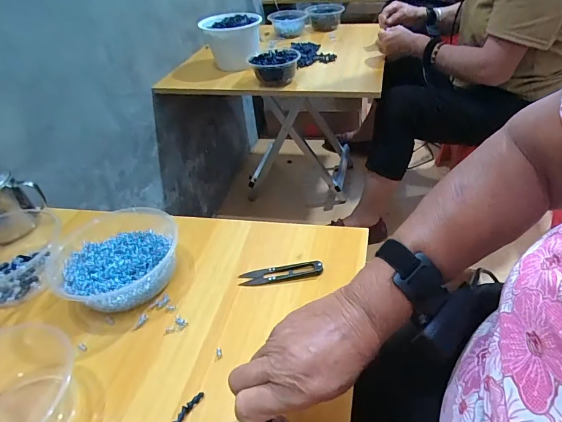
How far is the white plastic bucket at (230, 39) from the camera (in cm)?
101.3
